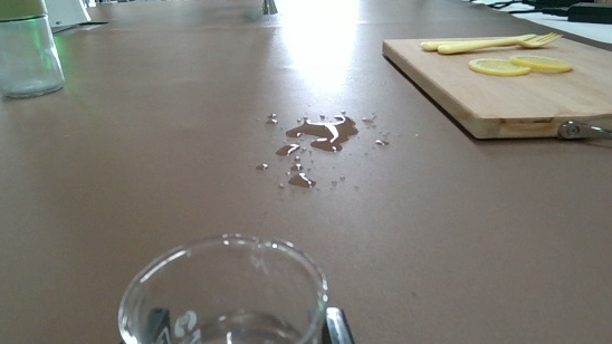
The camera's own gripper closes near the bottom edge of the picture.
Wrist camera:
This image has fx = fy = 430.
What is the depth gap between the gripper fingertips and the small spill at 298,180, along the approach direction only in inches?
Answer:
4.8
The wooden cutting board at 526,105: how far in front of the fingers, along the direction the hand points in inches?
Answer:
7.2
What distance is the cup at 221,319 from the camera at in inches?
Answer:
6.0
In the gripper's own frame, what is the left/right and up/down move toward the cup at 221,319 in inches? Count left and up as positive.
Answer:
0.3, 0.4
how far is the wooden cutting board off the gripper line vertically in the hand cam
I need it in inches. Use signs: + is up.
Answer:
3.6
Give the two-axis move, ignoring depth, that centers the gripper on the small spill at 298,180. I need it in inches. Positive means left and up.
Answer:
-1.1, 1.6
